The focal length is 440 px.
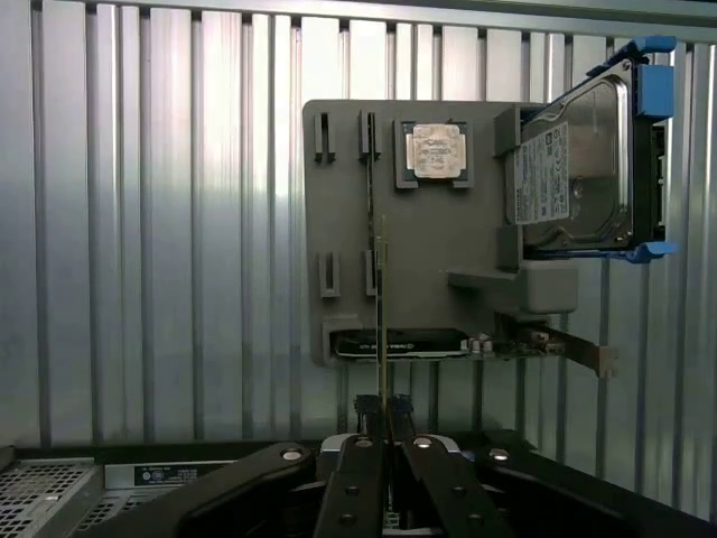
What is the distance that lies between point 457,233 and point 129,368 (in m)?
0.29

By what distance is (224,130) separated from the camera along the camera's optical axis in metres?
0.36

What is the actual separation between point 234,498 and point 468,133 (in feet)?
1.10

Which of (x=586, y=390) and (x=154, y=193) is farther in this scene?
(x=586, y=390)

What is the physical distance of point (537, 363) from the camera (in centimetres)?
39.2

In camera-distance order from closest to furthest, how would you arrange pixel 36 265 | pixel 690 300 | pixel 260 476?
pixel 260 476, pixel 36 265, pixel 690 300

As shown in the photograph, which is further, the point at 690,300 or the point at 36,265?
the point at 690,300

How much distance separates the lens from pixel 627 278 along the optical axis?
1.312ft

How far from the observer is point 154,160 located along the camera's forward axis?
0.35 m

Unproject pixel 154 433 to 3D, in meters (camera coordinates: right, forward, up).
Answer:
(-0.164, 0.353, -0.128)

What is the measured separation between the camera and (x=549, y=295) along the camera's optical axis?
0.24 m

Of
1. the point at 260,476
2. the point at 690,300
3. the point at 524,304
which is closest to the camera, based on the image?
the point at 260,476

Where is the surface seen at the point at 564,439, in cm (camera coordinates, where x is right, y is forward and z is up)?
(18.7, 39.7, -15.0)

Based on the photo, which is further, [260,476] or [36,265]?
[36,265]

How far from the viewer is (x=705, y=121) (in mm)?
407

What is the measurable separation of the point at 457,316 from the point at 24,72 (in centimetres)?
39.4

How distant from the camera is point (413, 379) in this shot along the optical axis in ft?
1.25

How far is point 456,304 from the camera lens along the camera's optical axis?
37.2cm

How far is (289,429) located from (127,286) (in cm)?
17.5

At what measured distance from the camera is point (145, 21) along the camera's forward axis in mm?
350

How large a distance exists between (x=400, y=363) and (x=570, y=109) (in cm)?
23.0

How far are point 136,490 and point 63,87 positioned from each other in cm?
31.8

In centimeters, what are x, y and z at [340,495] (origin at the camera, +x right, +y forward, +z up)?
(-0.3, 8.2, -4.1)
